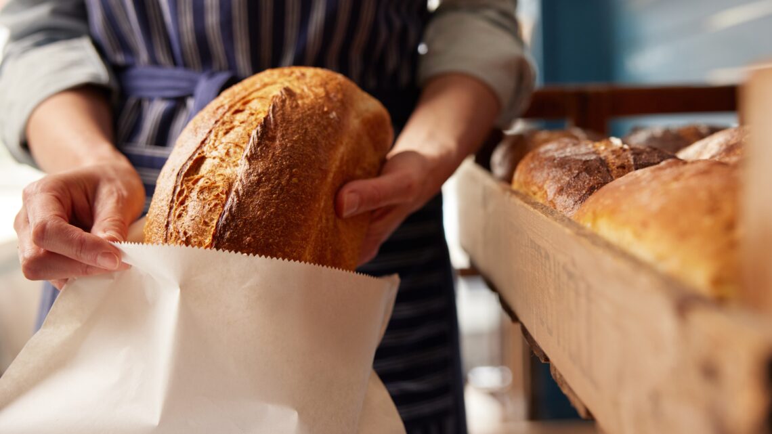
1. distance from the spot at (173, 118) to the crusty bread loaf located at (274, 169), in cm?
26.0
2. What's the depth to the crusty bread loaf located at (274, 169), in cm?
59.1
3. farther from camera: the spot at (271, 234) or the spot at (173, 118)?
spot at (173, 118)
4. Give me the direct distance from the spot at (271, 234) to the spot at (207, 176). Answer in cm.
6.7
